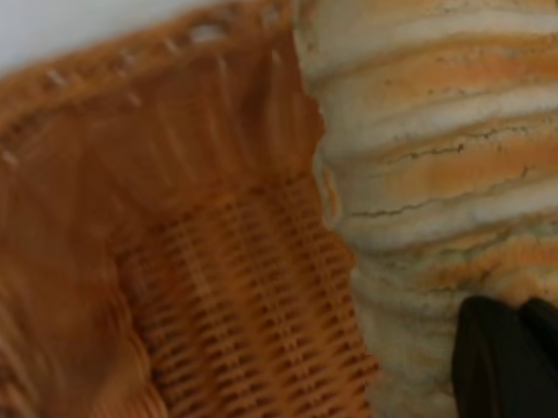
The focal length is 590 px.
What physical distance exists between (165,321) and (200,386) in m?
0.029

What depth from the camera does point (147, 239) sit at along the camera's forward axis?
0.807ft

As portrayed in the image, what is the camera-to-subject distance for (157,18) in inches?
11.01

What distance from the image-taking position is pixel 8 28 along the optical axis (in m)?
0.267

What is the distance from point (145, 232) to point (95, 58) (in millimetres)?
87

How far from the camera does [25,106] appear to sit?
0.560 ft

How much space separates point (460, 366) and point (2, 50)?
23.7cm

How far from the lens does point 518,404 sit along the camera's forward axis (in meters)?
0.089

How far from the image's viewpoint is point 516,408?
0.288ft

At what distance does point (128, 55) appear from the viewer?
0.605 ft

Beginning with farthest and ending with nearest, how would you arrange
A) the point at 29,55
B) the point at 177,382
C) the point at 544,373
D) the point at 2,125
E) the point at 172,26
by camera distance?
the point at 29,55 → the point at 177,382 → the point at 172,26 → the point at 2,125 → the point at 544,373

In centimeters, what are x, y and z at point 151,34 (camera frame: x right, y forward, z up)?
(-4.0, 18.7, 5.5)

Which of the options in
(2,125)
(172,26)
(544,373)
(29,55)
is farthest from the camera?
(29,55)

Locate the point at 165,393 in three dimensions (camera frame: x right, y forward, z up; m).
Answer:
(-0.044, 0.232, -0.072)

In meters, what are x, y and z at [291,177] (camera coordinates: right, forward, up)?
(0.005, 0.263, 0.014)

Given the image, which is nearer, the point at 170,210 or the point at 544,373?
the point at 544,373

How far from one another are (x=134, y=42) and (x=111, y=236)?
8.7cm

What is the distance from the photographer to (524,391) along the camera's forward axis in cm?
9.2

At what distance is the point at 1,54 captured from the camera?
0.862 ft

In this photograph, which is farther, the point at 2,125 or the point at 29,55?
the point at 29,55

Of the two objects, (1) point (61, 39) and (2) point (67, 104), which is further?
(1) point (61, 39)

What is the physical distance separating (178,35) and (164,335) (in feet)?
0.384
